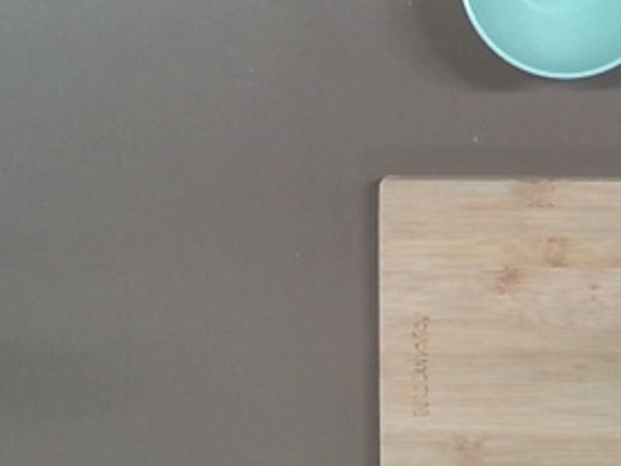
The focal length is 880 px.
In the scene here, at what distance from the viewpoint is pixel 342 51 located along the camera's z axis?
1.784 feet

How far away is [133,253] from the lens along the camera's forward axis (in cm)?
59.2

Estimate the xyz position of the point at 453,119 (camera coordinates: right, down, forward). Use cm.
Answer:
(9.0, -7.1, 54.2)

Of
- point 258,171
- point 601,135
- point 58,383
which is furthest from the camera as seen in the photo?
point 58,383

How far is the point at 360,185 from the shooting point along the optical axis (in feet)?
1.84

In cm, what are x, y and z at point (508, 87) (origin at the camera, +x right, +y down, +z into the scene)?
(12.3, -9.0, 53.2)

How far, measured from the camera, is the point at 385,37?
538 millimetres

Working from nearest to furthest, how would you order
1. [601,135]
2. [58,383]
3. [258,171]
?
[601,135] → [258,171] → [58,383]

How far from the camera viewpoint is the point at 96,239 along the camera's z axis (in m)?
0.59

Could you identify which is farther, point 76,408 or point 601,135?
point 76,408

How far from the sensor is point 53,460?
633 mm

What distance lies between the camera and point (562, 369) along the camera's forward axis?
553 mm

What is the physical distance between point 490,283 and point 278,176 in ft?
0.49

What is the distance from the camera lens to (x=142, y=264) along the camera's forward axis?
1.946 ft

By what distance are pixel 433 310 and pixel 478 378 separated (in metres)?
0.05

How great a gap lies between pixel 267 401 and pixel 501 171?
218 mm

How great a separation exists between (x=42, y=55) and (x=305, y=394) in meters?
0.28

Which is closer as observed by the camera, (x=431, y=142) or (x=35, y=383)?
(x=431, y=142)

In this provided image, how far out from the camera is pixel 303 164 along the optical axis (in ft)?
1.84

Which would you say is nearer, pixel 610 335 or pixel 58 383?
pixel 610 335

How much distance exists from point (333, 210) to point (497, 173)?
10.7 centimetres

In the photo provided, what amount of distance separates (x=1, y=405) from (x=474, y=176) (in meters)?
0.36

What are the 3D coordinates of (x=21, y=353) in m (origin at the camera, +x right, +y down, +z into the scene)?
(-0.191, 0.080, 0.619)
